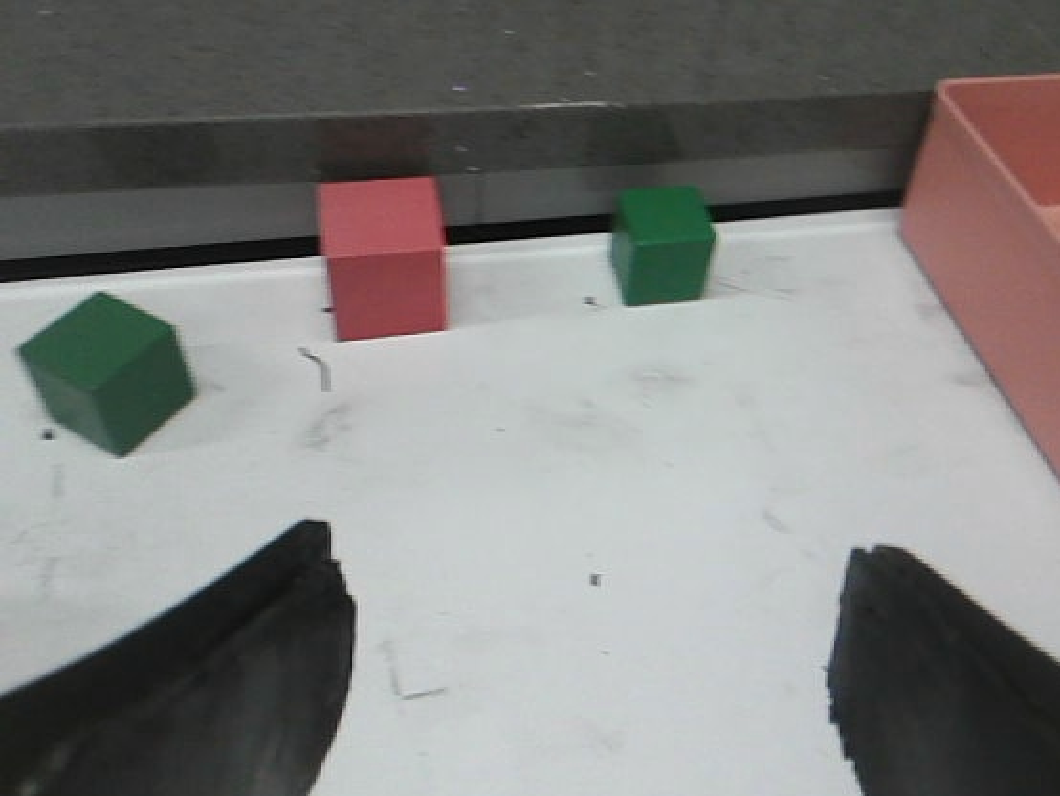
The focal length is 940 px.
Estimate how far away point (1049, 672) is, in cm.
8.2
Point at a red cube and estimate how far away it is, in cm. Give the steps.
Position in the image: (379, 226)
Opposite edges: (376, 180), (392, 334)
Size in the image = √((392 - 376)² + (334 - 180)²) = 155 px
Real size ≈ 8.2 cm
Depth = focal length × real size / size in the image = 940 × 8.2 / 155 = 49.7 cm
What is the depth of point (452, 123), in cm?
50.1
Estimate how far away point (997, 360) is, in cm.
52.4
